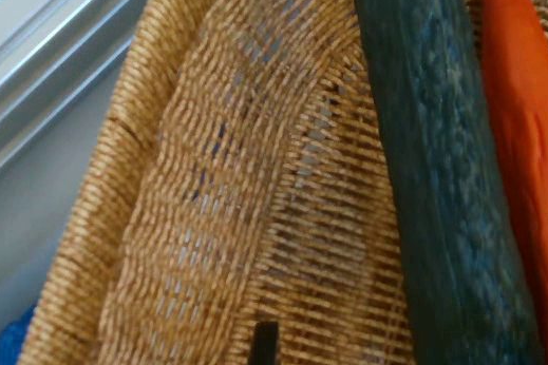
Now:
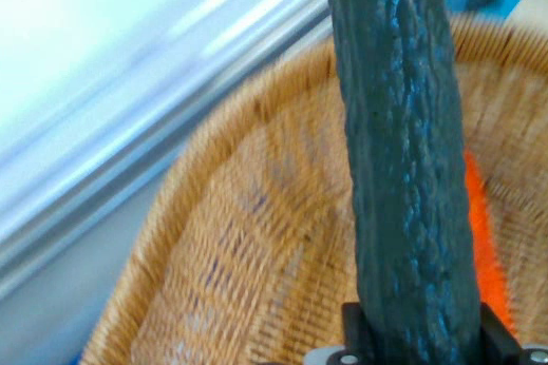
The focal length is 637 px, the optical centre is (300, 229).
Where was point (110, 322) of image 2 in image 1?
[89, 201]
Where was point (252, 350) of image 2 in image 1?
[279, 232]
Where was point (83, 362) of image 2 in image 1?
[59, 256]
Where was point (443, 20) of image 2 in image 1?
out of view
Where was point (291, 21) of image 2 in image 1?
out of view
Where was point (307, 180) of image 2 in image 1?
[332, 12]
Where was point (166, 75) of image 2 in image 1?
out of view
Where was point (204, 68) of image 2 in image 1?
out of view
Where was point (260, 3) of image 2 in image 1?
out of view
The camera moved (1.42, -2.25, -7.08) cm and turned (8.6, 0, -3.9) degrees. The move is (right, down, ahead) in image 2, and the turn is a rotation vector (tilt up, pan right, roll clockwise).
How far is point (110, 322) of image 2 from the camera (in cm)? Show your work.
Match in image 1: (89, 201)
Lens distortion: small
Without the rotation = (89, 201) rotated by (-8.6, 0, 3.9) degrees = (88, 282)
Shift in y = 282 - 322 = -40 px
Pixels from centre = 282 - 229 = 53 px
Depth = (focal length × move down - pixels from centre × move ahead) / shift = (637 × (-2.25) - 53 × (-7.08)) / (-40) = (-1433.25 - (-375.24)) / (-40) = -1058.01 / (-40) = 26.5 cm
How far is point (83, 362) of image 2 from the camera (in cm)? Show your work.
Match in image 1: (59, 256)
Lens distortion: small
Without the rotation = (59, 256) rotated by (-8.6, 0, 3.9) degrees = (51, 336)
Shift in x = 51 - 83 = -32 px
Pixels from centre = 51 - 300 = -249 px
Depth = (focal length × move right - pixels from centre × move ahead) / shift = (637 × 1.42 - (-249) × (-7.08)) / (-32) = (904.54 - 1762.92) / (-32) = -858.38 / (-32) = 26.8 cm
